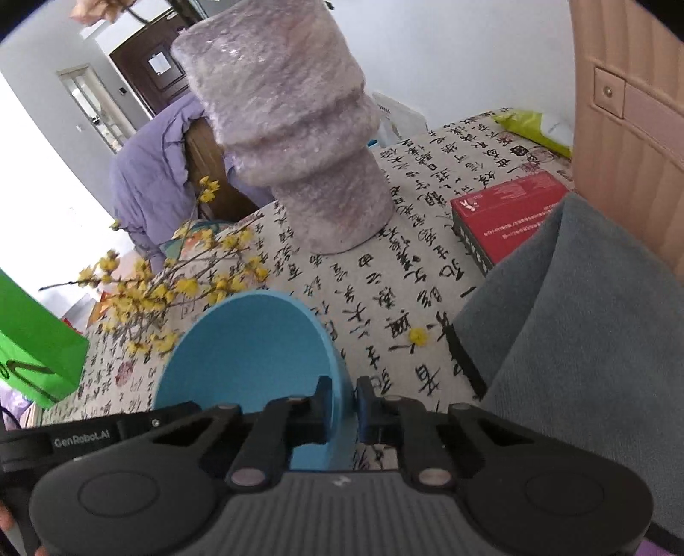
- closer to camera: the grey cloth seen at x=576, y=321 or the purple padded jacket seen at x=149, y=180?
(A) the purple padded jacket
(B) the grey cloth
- (B) the grey cloth
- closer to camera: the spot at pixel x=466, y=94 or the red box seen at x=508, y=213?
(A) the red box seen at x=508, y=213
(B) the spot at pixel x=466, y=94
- (A) the red box seen at x=508, y=213
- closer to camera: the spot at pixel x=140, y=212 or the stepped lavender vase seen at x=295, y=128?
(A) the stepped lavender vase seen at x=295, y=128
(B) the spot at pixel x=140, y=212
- (A) the stepped lavender vase seen at x=295, y=128
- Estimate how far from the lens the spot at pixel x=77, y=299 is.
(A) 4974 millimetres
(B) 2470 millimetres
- (B) 2470 millimetres
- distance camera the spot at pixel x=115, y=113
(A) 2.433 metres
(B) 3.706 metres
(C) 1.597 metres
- (A) 2.433 metres
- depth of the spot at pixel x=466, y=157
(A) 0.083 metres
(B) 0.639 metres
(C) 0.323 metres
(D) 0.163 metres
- (C) 0.323 metres
